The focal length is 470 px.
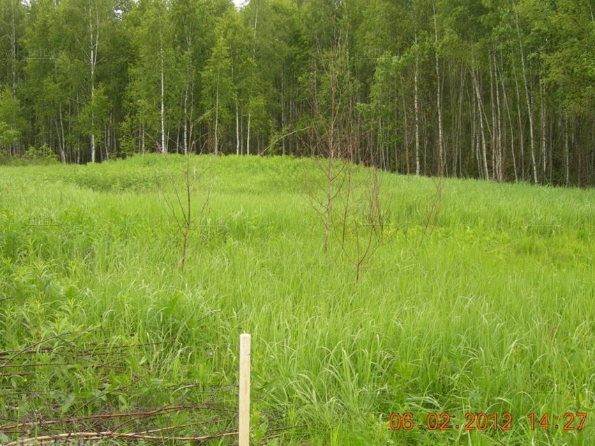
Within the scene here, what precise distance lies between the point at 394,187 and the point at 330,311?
8.04 meters

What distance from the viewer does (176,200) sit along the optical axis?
910 cm

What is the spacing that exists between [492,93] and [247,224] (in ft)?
63.3

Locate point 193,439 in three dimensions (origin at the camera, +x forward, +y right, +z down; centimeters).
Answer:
(225, -50, 105)

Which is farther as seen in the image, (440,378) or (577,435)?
(440,378)

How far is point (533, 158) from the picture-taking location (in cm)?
2035

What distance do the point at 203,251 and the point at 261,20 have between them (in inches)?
1378

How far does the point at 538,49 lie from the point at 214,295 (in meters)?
21.8

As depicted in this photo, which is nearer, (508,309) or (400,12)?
(508,309)

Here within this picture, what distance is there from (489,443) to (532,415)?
1.38ft

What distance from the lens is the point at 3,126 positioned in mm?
32646

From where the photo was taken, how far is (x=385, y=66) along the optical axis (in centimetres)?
2477

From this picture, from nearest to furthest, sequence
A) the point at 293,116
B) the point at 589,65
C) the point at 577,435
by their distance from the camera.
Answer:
the point at 577,435 → the point at 589,65 → the point at 293,116

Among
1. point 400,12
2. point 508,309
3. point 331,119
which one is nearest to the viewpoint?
point 508,309

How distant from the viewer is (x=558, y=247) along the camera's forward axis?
7144 mm

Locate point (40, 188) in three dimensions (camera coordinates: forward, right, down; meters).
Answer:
(9.99, -5.53, -0.74)

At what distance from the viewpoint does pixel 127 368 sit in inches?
117

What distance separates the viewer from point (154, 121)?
30.6 meters

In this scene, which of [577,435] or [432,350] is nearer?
[577,435]

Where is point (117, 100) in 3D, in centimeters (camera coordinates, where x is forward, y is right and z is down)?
(3808, -1471, -1001)

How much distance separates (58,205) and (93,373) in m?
5.73

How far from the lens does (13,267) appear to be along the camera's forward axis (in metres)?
4.35

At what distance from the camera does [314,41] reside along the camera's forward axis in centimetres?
3395
